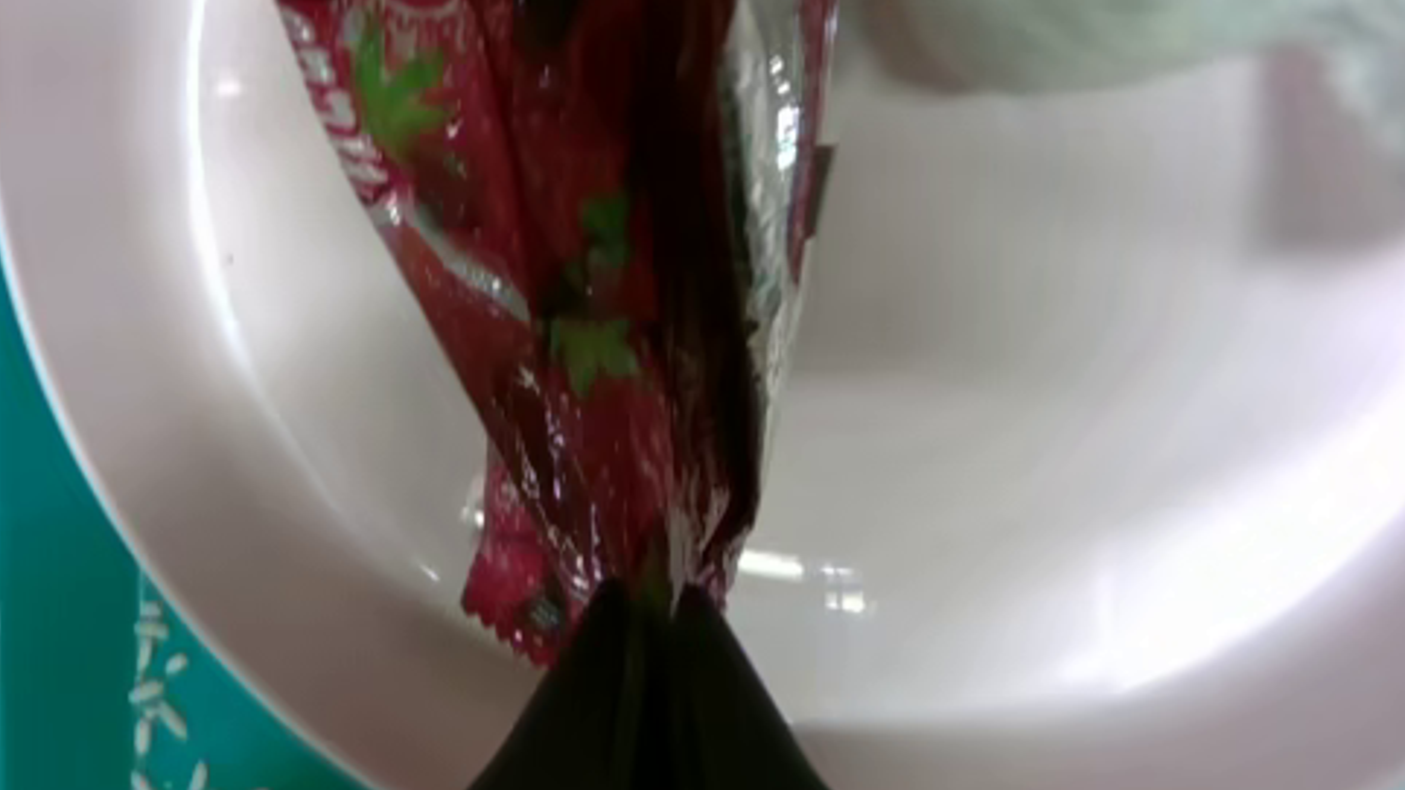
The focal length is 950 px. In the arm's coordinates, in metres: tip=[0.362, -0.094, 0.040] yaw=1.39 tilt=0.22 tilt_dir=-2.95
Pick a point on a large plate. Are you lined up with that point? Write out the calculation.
Large plate: pixel (1161, 566)
Spot straight below the gripper: (670, 468)
Error right in the picture ≈ 0.065 m
Error up in the picture ≈ -0.009 m
Picture right, in the arm's axes = (cos(yaw), sin(yaw)) = (cos(1.39), sin(1.39)) = (0.180, 0.984)
Picture up, in the arm's axes = (-sin(yaw), cos(yaw)) = (-0.984, 0.180)
Move = error right × picture right + error up × picture up = 0.065 × (0.180, 0.984) + (-0.009) × (-0.984, 0.180) = (0.021, 0.062) m
New position = tip + move = (0.362, -0.094) + (0.021, 0.062) = (0.383, -0.032) m
Distance to move = √(0.021² + 0.062²) = 0.065 m
Lined up (within 0.02 m)? 0.065 ≥ 0.02, so no
